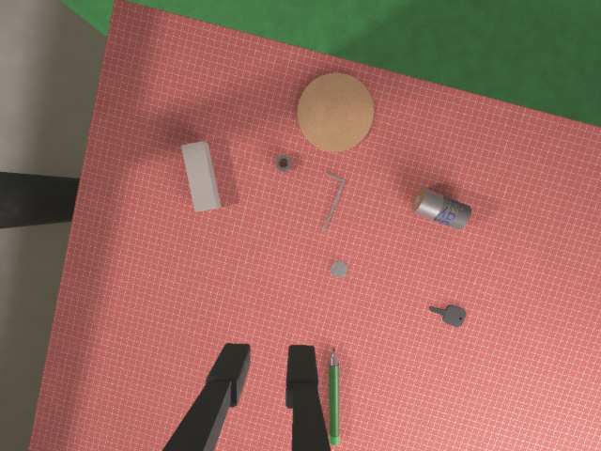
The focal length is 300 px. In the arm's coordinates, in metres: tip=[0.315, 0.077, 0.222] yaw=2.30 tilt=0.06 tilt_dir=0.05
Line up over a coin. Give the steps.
Coin: at (339, 269)
Going straight down, the gripper lands at: (297, 245)
Offset right in the image: about 0.057 m
Offset up in the image: about -0.029 m
Image right, in the arm's axes = (cos(yaw), sin(yaw)) = (cos(2.30), sin(2.30)) = (-0.666, 0.746)
Image up, in the arm's axes = (-sin(yaw), cos(yaw)) = (-0.746, -0.666)
Move = offset right * image right + offset up * image up = 0.057 * (-0.666, 0.746) + (-0.029) * (-0.746, -0.666) = (-0.016, 0.062) m
Goal = tip + move = (0.315, 0.077) + (-0.016, 0.062) = (0.299, 0.139) m
Length of the move = sqrt((-0.016)^2 + 0.062^2) = 0.064 m
Lined up before moving (within 0.02 m)? 0.064 >= 0.02, so no
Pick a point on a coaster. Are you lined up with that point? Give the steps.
Coaster: at (335, 112)
Going straight down, the gripper lands at: (297, 245)
Offset right in the image: about 0.043 m
Offset up in the image: about 0.173 m
Image right, in the arm's axes = (cos(yaw), sin(yaw)) = (cos(2.30), sin(2.30)) = (-0.666, 0.746)
Image up, in the arm's axes = (-sin(yaw), cos(yaw)) = (-0.746, -0.666)
Move = offset right * image right + offset up * image up = 0.043 * (-0.666, 0.746) + 0.173 * (-0.746, -0.666) = (-0.158, -0.083) m
Goal = tip + move = (0.315, 0.077) + (-0.158, -0.083) = (0.157, -0.006) m
Length of the move = sqrt((-0.158)^2 + (-0.083)^2) = 0.178 m
Lined up (within 0.02 m)? 0.178 >= 0.02, so no
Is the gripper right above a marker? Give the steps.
Marker: at (333, 399)
Going straight down, the gripper lands at: (297, 245)
Offset right in the image: about 0.056 m
Offset up in the image: about -0.208 m
Image right, in the arm's axes = (cos(yaw), sin(yaw)) = (cos(2.30), sin(2.30)) = (-0.666, 0.746)
Image up, in the arm's axes = (-sin(yaw), cos(yaw)) = (-0.746, -0.666)
Move = offset right * image right + offset up * image up = 0.056 * (-0.666, 0.746) + (-0.208) * (-0.746, -0.666) = (0.118, 0.180) m
Goal = tip + move = (0.315, 0.077) + (0.118, 0.180) = (0.433, 0.257) m
Length of the move = sqrt(0.118^2 + 0.180^2) = 0.215 m
Lined up (within 0.02 m)? 0.215 >= 0.02, so no
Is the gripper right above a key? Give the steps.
Key: at (451, 315)
Going straight down, the gripper lands at: (297, 245)
Offset right in the image: about 0.209 m
Offset up in the image: about -0.087 m
Image right, in the arm's axes = (cos(yaw), sin(yaw)) = (cos(2.30), sin(2.30)) = (-0.666, 0.746)
Image up, in the arm's axes = (-sin(yaw), cos(yaw)) = (-0.746, -0.666)
Move = offset right * image right + offset up * image up = 0.209 * (-0.666, 0.746) + (-0.087) * (-0.746, -0.666) = (-0.074, 0.214) m
Goal = tip + move = (0.315, 0.077) + (-0.074, 0.214) = (0.241, 0.291) m
Length of the move = sqrt((-0.074)^2 + 0.214^2) = 0.226 m
Lined up (within 0.02 m)? 0.226 >= 0.02, so no
